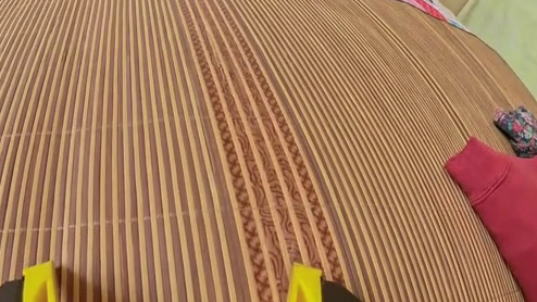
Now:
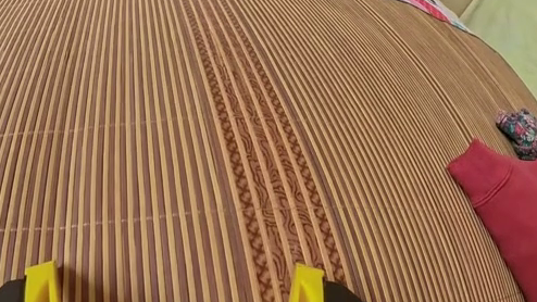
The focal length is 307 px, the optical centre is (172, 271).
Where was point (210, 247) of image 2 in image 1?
[207, 246]
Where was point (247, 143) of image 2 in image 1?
[244, 143]
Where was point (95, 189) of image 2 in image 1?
[92, 190]
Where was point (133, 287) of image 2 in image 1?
[131, 287]
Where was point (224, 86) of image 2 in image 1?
[221, 86]
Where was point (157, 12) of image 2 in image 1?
[154, 13]
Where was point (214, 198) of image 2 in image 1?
[211, 198]
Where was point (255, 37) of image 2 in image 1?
[252, 37]
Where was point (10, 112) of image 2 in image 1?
[7, 113]
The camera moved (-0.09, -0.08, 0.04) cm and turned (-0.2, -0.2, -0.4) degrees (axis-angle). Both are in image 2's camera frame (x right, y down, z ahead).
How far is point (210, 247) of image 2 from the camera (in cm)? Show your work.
Match in image 1: (207, 246)
Lens distortion: small
Without the rotation = (207, 246) rotated by (0.2, 0.2, 0.4) degrees = (208, 245)
Shift in x = 208 - 210 = -2 px, too small to triangulate
Depth: about 17.5 cm
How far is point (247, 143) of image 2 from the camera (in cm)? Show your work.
Match in image 1: (244, 143)
Lens distortion: too large to triangulate
Depth: about 20.6 cm
